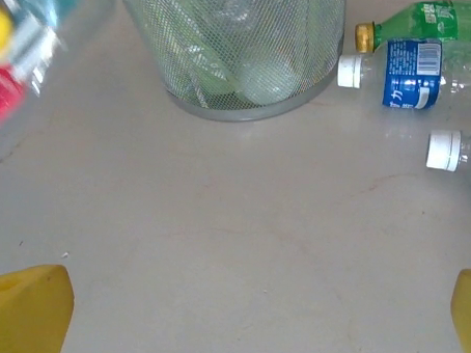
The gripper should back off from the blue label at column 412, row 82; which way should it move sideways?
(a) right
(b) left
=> (b)
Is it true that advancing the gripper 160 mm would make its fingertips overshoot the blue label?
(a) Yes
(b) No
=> (b)
